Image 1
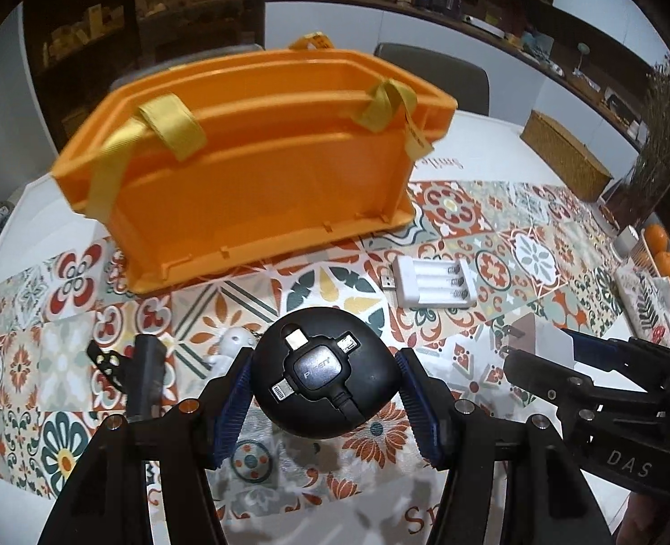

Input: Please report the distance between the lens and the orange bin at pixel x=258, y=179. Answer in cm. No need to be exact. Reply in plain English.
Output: Approximately 18 centimeters.
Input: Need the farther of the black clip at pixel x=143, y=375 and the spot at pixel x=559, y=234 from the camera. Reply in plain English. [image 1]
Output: Looks like the spot at pixel x=559, y=234.
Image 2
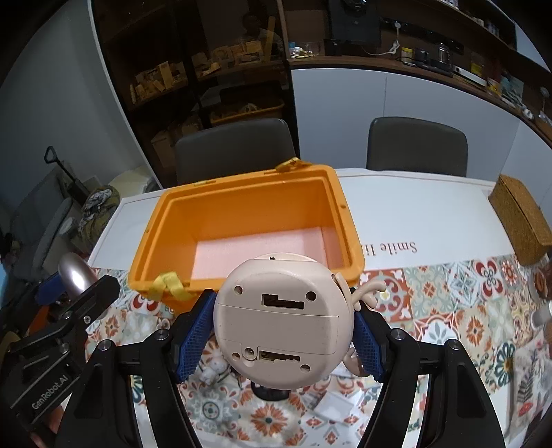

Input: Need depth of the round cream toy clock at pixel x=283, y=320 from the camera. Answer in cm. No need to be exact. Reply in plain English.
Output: The round cream toy clock at pixel x=283, y=320 sits about 9 centimeters away.
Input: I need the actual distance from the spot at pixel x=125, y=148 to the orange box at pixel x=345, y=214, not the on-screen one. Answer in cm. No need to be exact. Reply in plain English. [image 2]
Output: I get 172 centimeters.
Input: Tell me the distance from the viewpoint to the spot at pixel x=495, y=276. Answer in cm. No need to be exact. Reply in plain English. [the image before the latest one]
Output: Close to 27 centimeters.
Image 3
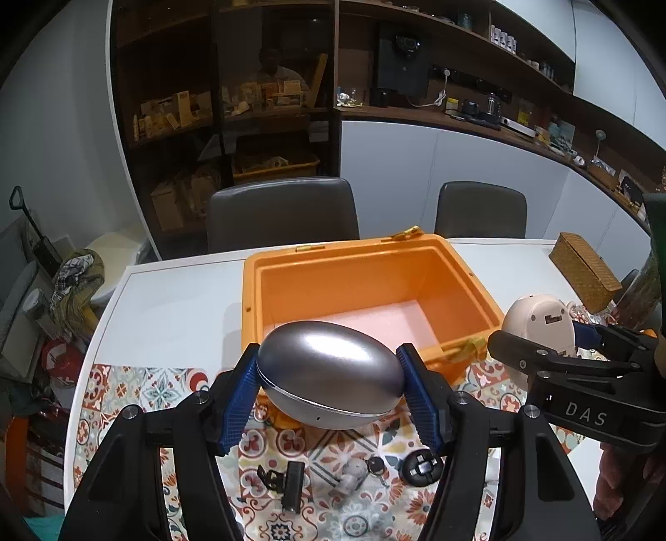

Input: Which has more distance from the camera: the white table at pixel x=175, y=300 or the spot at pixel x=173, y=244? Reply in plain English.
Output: Farther: the spot at pixel x=173, y=244
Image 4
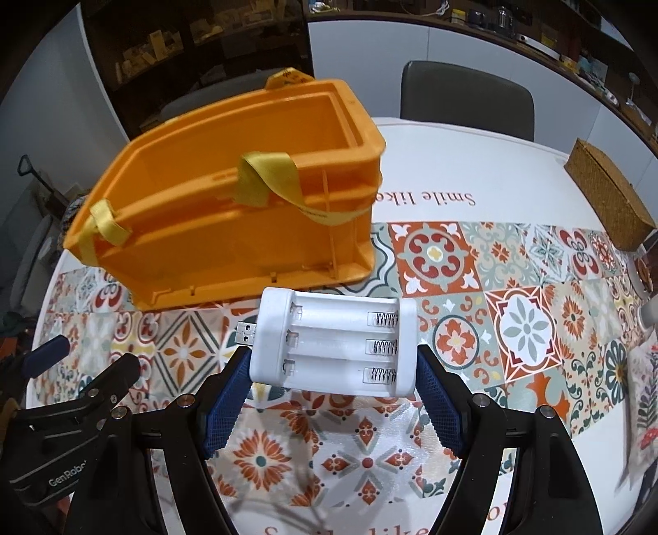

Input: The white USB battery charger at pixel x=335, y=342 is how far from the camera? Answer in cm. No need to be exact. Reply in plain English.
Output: 11 centimeters or so.
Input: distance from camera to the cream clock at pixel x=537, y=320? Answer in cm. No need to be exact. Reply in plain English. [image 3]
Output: I'd say 12 centimeters.
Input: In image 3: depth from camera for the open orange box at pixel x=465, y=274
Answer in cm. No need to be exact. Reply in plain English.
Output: Looks like 31 centimeters.
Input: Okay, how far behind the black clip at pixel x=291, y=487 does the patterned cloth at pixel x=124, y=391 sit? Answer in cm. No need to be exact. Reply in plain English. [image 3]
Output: The patterned cloth at pixel x=124, y=391 sits 8 centimeters further back.
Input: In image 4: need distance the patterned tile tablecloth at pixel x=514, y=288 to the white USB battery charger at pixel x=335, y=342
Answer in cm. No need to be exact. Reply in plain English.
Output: Roughly 24 centimeters in a straight line.
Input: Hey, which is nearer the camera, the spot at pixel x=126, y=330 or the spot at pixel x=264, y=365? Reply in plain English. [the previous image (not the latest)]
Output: The spot at pixel x=264, y=365, it seems.
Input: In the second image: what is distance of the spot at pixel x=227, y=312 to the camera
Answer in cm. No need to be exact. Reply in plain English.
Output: Depth: 9 centimeters.
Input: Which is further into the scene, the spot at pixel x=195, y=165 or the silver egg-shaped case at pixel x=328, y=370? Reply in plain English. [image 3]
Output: The spot at pixel x=195, y=165 is further away.
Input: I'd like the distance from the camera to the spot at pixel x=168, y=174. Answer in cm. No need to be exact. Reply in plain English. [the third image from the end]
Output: The camera is 114 centimeters from the spot at pixel x=168, y=174.
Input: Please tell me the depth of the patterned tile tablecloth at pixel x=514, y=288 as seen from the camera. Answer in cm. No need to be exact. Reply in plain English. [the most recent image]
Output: About 24 centimeters from the camera.
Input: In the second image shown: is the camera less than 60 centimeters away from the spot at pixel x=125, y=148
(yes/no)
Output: no
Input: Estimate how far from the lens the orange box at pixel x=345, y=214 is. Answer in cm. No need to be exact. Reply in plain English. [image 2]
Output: It's roughly 25 centimeters from the lens.
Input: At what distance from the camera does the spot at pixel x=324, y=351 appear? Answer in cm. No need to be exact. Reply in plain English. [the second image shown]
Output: Depth: 8 centimeters.
